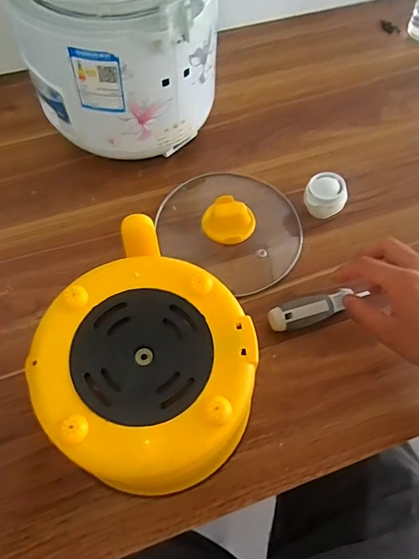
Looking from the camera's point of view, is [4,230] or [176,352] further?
[4,230]

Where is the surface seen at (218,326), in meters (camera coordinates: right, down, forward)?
(0.006, 0.033, 0.301)

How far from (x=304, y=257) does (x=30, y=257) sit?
29.8cm

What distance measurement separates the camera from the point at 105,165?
51.6 centimetres

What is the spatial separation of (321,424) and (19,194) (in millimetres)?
416

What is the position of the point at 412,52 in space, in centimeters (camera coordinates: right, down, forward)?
(32.4, -36.1, 67.8)

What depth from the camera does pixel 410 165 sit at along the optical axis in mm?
537

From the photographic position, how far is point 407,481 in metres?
0.49

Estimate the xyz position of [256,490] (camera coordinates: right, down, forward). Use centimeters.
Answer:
(4.0, 17.9, 36.2)

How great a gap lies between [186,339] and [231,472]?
0.474ft

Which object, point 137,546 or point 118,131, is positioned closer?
point 137,546

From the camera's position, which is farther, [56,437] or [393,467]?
[393,467]

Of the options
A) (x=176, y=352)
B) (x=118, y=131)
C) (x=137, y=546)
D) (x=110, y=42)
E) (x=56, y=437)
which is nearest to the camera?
(x=56, y=437)

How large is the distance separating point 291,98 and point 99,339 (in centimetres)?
46.9

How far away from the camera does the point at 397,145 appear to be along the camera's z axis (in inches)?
21.29

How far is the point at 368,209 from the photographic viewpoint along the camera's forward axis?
49.7 centimetres

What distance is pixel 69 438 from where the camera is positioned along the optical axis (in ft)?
0.86

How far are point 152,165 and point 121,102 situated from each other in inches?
4.28

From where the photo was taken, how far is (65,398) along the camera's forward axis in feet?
0.90

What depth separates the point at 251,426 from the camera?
15.08 inches

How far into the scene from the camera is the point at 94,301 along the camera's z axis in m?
0.31

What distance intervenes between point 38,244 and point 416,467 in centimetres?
51.0

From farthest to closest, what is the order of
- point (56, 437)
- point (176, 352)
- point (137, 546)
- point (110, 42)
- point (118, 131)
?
point (118, 131) > point (110, 42) > point (137, 546) > point (176, 352) > point (56, 437)
